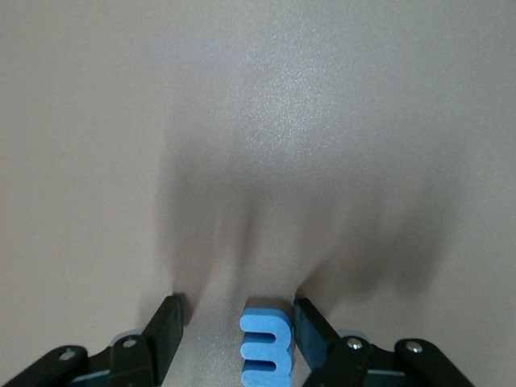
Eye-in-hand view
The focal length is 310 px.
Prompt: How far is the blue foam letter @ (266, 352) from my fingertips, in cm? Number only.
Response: 2.8

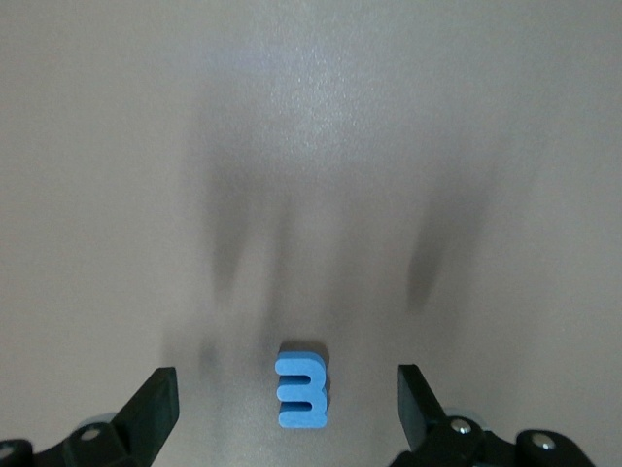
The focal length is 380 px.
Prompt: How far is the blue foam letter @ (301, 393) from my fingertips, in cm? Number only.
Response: 2.3

